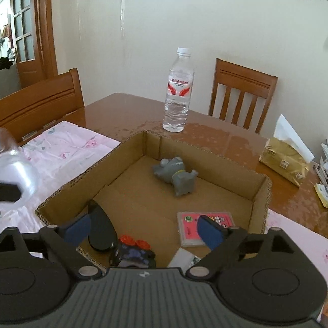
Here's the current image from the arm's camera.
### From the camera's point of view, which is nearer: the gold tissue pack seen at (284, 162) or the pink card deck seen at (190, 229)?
the pink card deck

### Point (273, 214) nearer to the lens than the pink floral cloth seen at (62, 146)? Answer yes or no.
yes

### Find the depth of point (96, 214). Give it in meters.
0.250 meters

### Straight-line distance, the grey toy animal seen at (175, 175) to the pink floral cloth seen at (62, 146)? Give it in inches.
11.3 inches

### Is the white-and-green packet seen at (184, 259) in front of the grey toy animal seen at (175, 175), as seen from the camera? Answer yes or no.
yes

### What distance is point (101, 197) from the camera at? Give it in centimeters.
28.7 centimeters

